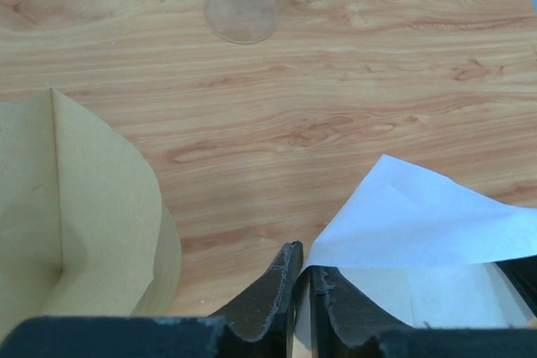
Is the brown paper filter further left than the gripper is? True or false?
True.
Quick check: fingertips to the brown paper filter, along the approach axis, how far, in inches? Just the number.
1.1
